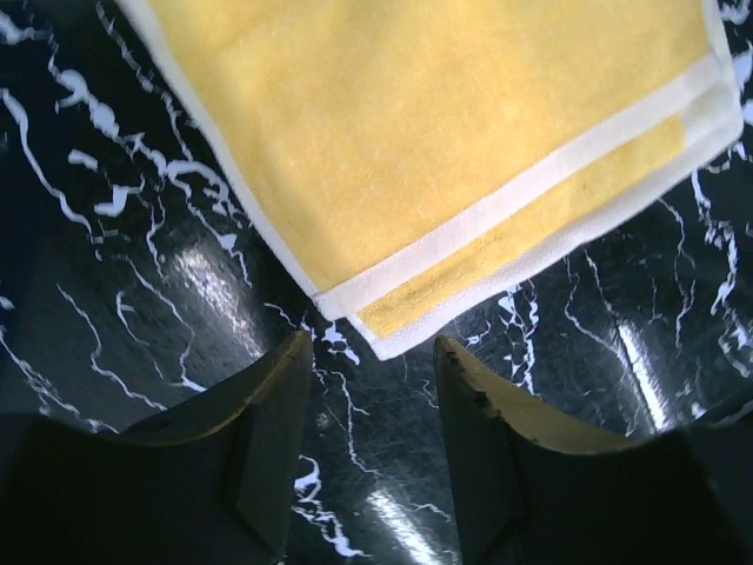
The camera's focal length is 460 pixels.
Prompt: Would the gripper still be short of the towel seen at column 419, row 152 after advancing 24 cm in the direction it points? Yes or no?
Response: No

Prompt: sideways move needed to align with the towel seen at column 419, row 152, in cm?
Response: right 2.1

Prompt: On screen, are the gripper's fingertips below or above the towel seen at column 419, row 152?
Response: Below

